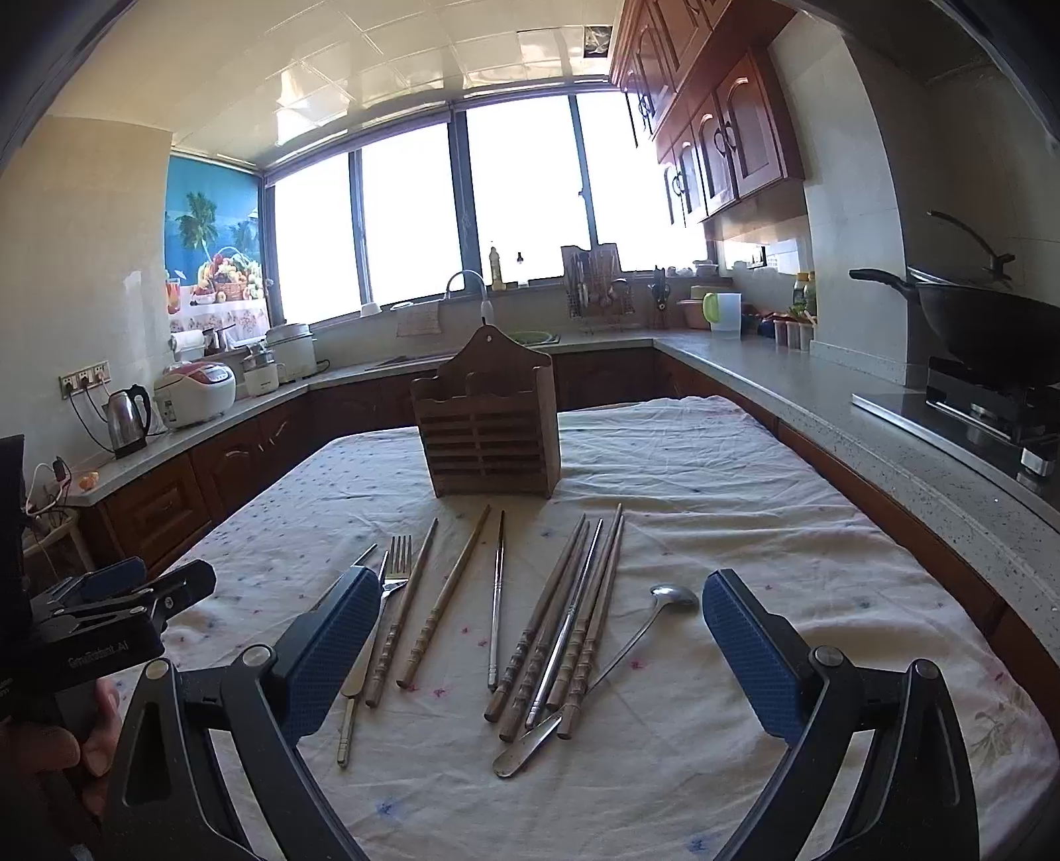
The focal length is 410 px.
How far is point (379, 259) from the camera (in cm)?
205.1
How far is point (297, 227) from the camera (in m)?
1.956
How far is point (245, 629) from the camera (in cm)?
24.9
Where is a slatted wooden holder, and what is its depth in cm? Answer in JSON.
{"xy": [487, 434], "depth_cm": 43.0}
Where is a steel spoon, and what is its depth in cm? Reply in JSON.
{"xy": [646, 623], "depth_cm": 23.8}
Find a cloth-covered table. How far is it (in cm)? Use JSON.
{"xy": [729, 477], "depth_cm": 42.1}
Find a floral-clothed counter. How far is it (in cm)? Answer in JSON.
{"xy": [696, 477], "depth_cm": 43.1}
